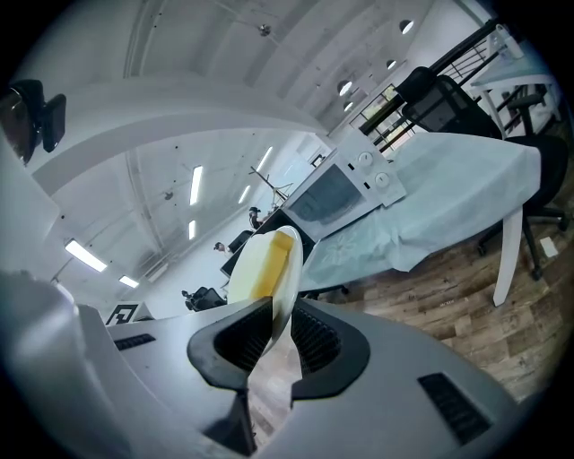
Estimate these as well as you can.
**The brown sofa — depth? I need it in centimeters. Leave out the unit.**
Not in view

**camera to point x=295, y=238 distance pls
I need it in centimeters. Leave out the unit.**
12

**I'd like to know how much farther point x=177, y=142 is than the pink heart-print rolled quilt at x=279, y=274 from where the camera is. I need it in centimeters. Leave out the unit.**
Not in the image

